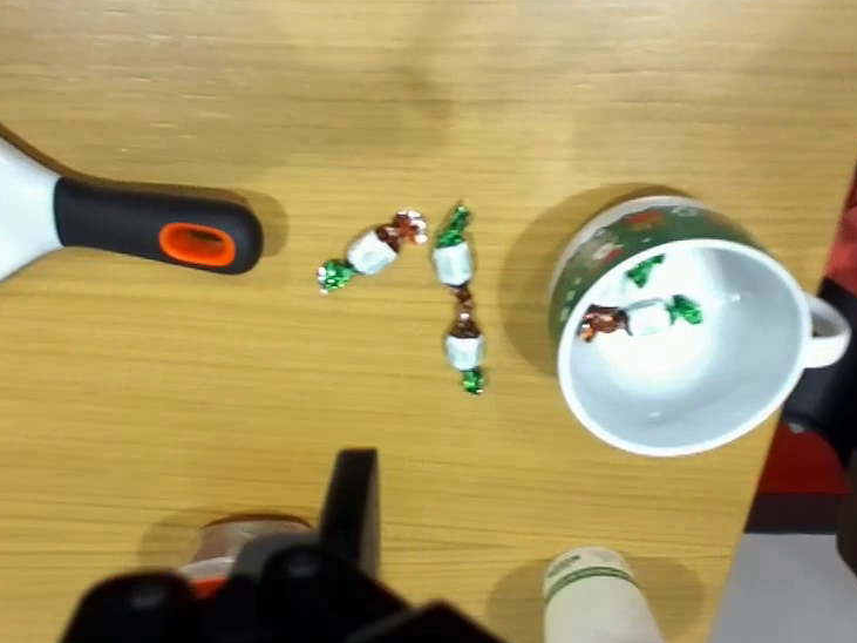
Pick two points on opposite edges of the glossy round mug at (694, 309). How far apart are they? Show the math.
Physical span ≈ 11.7 cm
Edges: (588, 430), (754, 242)
Apparent span = √((754 - 588)² + (430 - 242)²) = 251 px
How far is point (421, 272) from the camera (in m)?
0.471
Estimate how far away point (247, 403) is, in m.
0.512
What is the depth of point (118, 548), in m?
0.571
